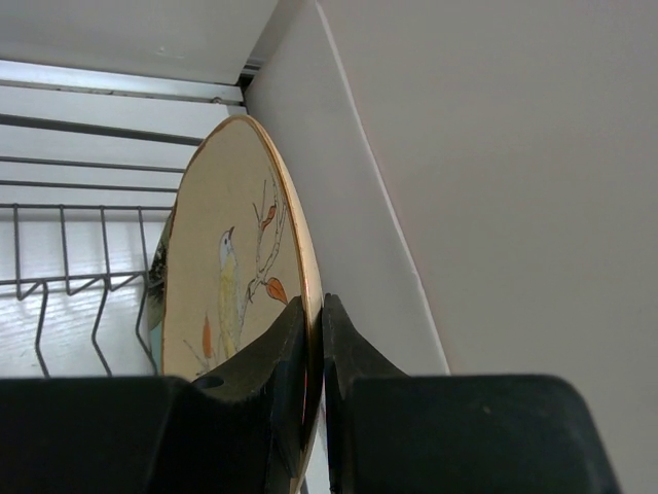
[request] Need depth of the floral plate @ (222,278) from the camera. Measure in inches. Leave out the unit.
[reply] 9.1
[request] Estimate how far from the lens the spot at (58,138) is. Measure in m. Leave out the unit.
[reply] 0.371
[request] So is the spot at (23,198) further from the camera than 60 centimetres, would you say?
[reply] Nope
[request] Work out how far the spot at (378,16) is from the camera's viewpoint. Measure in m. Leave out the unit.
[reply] 0.353
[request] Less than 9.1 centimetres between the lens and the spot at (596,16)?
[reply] Nope
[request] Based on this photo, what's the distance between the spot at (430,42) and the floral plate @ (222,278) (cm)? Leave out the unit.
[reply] 24.2
